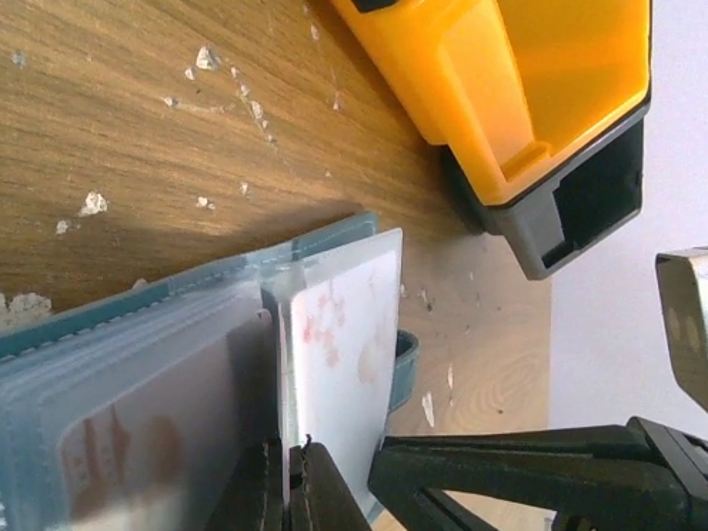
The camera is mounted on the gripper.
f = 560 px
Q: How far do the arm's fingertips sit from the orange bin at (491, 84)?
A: 5.0 inches
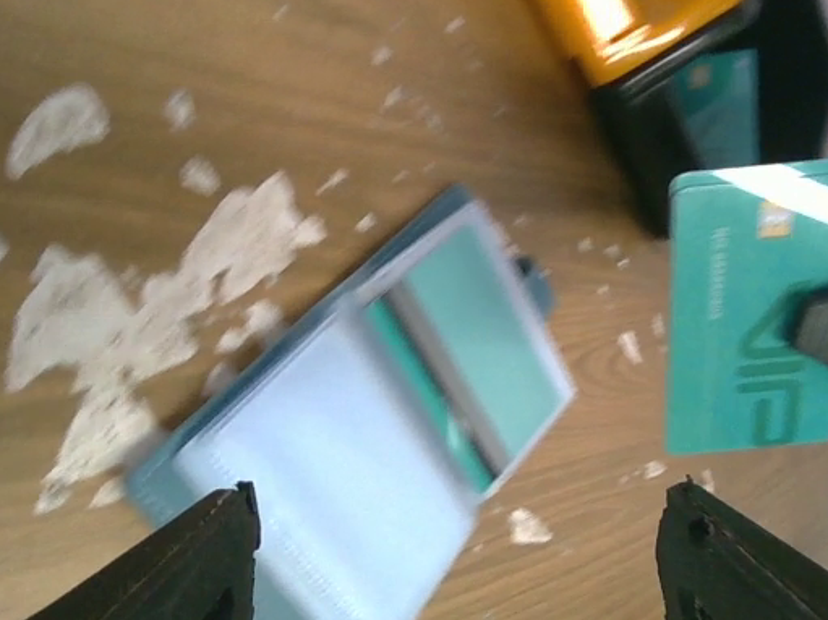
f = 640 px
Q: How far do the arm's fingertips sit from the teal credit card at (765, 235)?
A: 5.0 inches
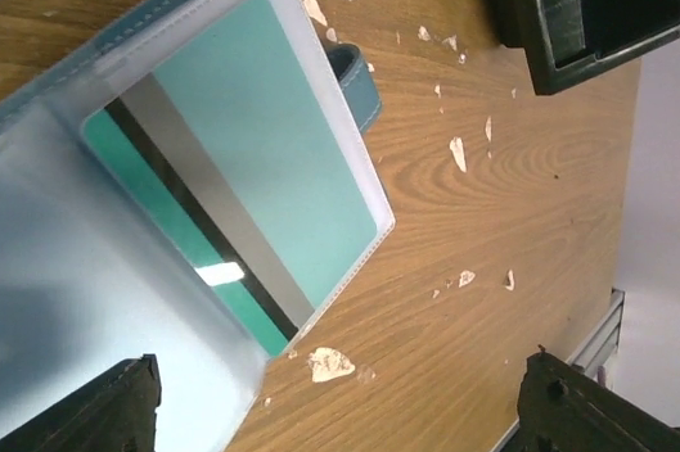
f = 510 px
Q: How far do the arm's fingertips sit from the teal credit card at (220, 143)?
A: 2.4 inches
